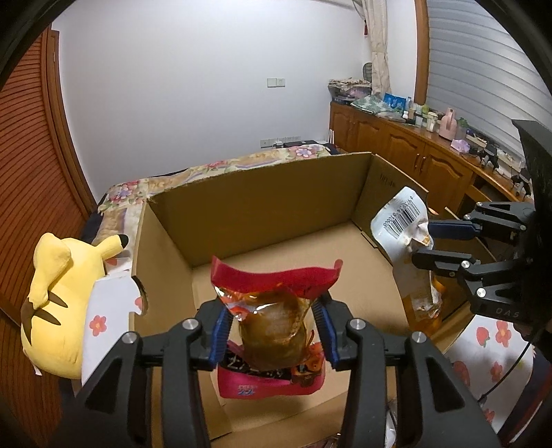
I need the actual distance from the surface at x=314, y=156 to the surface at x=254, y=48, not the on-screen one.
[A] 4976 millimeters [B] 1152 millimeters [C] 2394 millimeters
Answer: [B] 1152 millimeters
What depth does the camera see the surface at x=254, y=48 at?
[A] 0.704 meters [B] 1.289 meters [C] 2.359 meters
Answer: [B] 1.289 meters
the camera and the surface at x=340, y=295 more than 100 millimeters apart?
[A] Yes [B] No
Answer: [A] Yes
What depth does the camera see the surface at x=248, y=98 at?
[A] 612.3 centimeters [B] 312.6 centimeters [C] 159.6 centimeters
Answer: [C] 159.6 centimeters
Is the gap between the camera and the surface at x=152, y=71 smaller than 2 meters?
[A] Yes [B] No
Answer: [A] Yes
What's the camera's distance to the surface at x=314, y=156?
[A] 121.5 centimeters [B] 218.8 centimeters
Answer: [A] 121.5 centimeters
